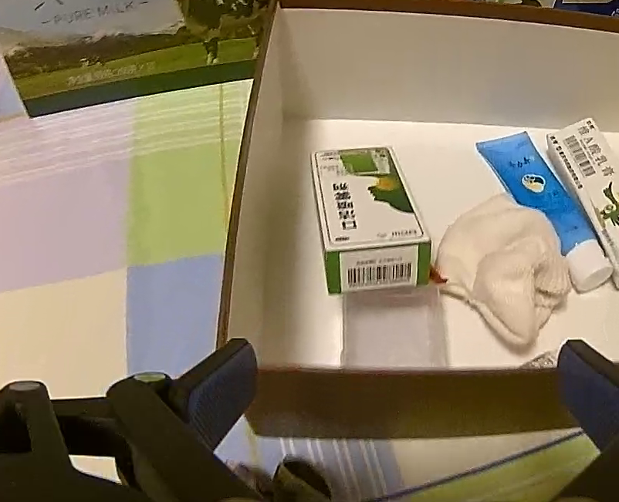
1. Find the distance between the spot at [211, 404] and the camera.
10.8 cm
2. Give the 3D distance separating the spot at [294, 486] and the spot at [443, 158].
25.8 cm
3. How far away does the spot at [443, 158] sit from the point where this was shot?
40.8 cm
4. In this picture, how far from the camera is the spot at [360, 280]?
30.1 cm
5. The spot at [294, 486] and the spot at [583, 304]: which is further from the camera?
the spot at [583, 304]
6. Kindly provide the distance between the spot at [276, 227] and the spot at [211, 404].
26.6 cm
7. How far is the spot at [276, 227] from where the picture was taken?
37.0 cm
